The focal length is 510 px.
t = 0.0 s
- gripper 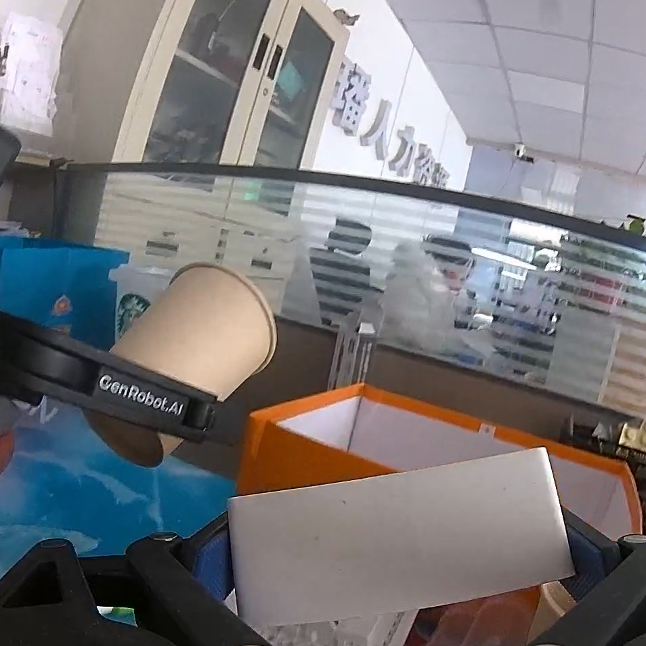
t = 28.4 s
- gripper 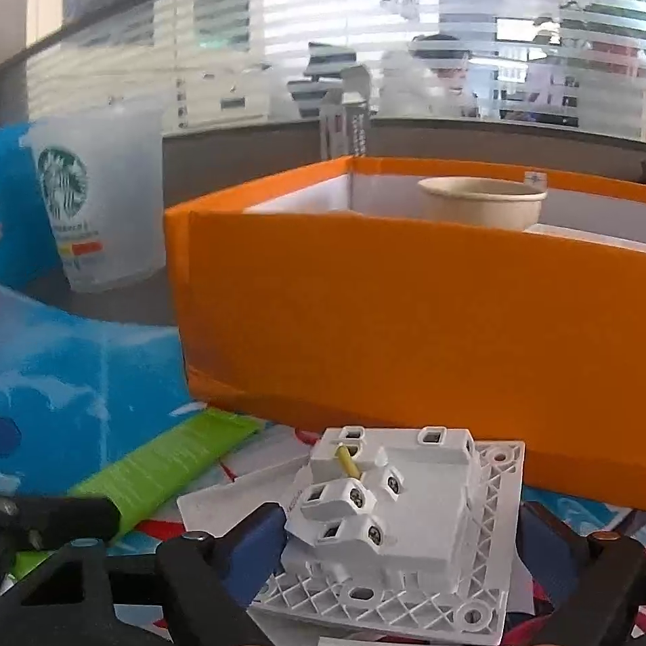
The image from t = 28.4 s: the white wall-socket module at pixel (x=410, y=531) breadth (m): 0.060
